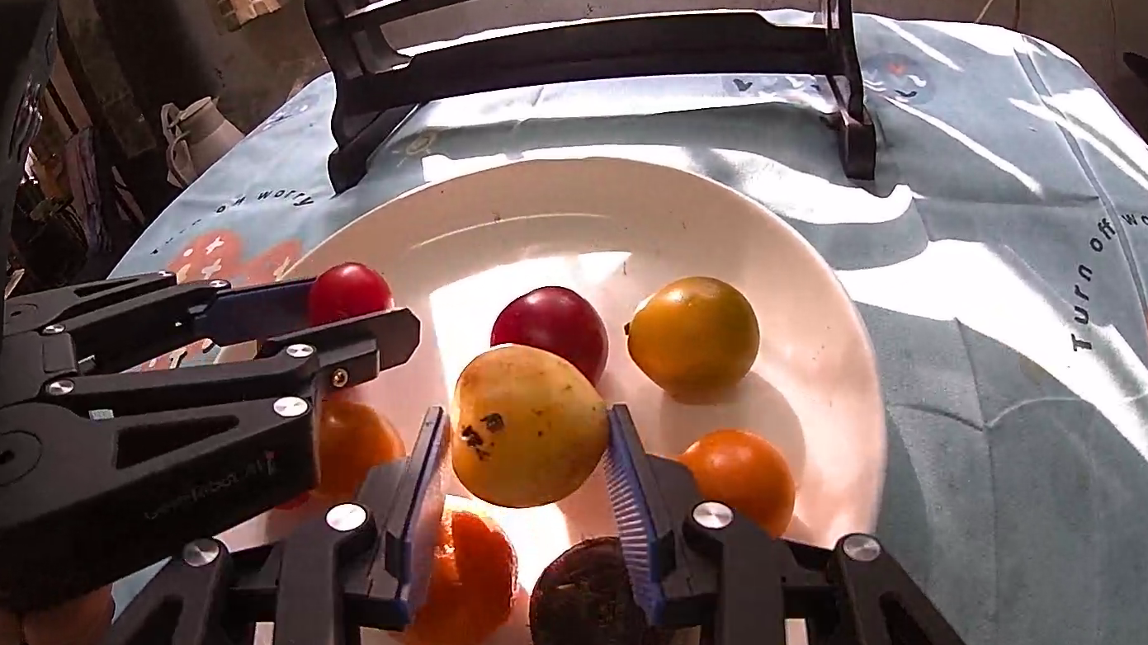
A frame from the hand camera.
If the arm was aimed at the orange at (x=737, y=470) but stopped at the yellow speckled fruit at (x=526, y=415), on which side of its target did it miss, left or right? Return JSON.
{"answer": "left"}

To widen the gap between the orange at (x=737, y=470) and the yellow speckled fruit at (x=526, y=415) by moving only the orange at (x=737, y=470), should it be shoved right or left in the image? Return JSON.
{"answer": "right"}

